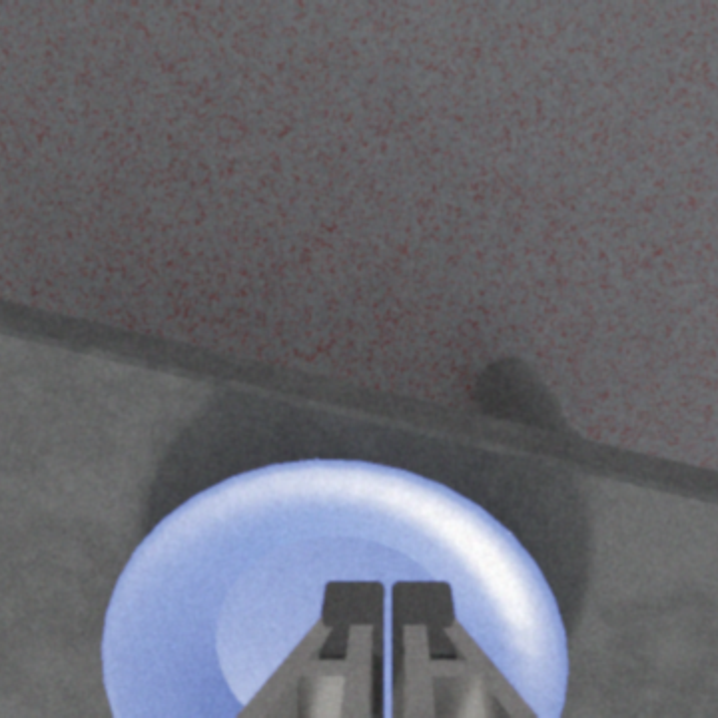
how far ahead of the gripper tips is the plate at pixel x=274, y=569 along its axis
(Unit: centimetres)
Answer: Close to 12.2 cm.
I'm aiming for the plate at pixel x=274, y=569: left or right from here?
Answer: The answer is left.
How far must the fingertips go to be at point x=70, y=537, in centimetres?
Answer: I'd put it at 17.2 cm.
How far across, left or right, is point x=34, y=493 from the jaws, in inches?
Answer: Probably 4.5 in to the left.
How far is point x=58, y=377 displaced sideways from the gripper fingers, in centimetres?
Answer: For point x=58, y=377: 10.2 cm to the left.
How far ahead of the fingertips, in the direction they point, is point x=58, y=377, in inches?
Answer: Point x=58, y=377 is 4.9 in ahead.
